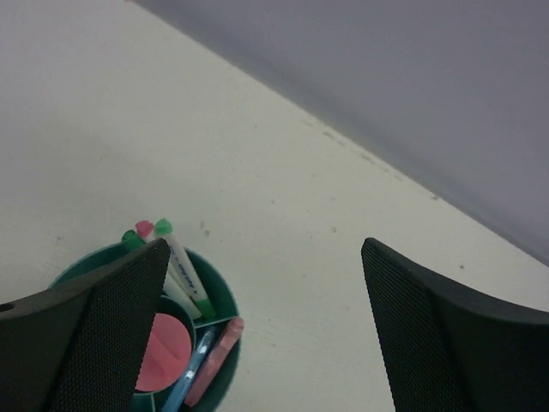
fingertip-to-pink stubby tube at <165, 350> lateral offset (centimeters) ... left by 5.6
sensor-to-pink stubby tube at <165, 350> distance (centimeters) ... 18.4
